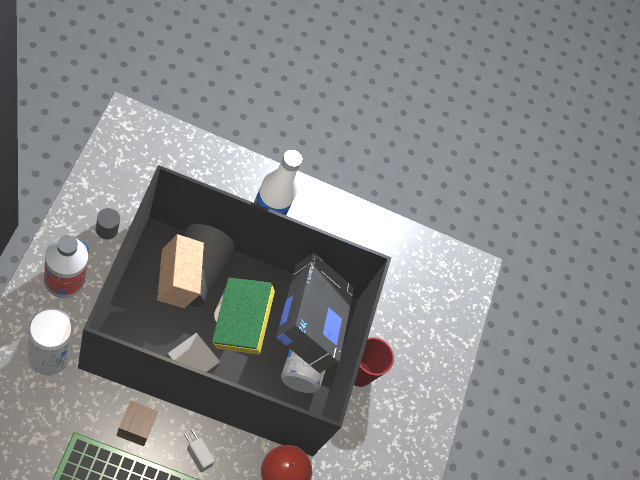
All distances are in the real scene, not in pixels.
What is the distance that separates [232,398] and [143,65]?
4.831 ft

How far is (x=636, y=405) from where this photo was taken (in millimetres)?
2694

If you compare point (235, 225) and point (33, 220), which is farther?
point (33, 220)

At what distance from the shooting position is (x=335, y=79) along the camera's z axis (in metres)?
2.915

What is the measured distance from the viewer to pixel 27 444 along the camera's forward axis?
1.542m

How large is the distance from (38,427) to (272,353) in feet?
1.282

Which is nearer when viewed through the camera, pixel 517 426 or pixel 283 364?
pixel 283 364

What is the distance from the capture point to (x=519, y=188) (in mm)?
2910

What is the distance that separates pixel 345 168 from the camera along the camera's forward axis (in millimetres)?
2790

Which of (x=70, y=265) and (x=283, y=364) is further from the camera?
(x=283, y=364)

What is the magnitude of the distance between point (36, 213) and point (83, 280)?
0.925m

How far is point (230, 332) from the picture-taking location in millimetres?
1549

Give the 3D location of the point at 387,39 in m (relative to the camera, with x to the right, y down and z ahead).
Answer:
(0.200, -0.593, 3.028)

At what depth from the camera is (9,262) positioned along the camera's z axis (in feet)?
7.974

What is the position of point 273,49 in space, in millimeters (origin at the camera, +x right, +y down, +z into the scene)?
(-132, -541, 2906)

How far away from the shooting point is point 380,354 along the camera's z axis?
169.3 cm

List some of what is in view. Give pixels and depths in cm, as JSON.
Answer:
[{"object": "sponge", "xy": [243, 316], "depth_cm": 155.9}, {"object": "box", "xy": [180, 271], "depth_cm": 156.9}]

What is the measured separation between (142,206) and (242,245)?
230mm
